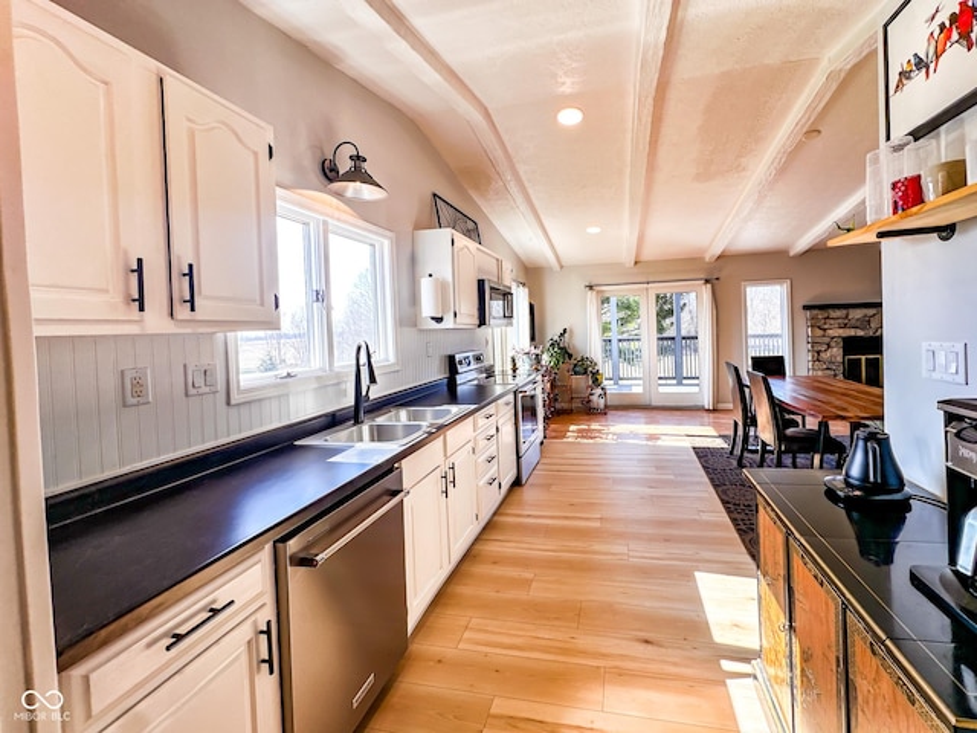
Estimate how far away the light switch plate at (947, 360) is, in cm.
144.6
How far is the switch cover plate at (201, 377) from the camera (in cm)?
171.5
